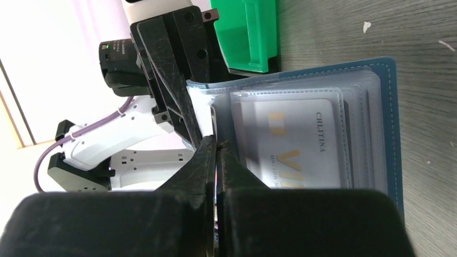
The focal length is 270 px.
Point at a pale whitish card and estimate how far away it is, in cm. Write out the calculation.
Location: (288, 137)
Edge pixels: (239, 146), (336, 142)
Size in the image = sqrt((336 - 239)^2 + (146 - 142)^2) = 97 px
True size ≈ 4.7 cm
Depth = focal length * true size / size in the image = 270 * 4.7 / 97 = 13.1 cm
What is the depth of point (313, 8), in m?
0.266
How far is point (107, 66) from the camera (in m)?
0.304
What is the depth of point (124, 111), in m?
0.397
